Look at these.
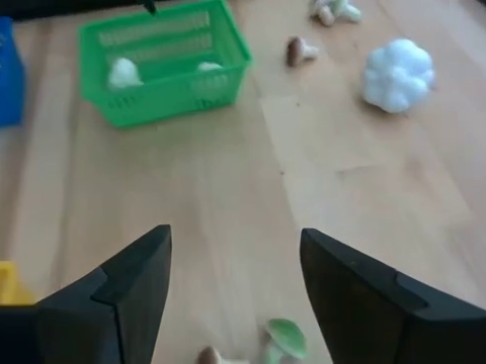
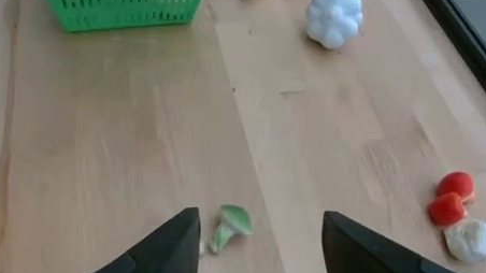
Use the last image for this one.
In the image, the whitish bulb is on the right.
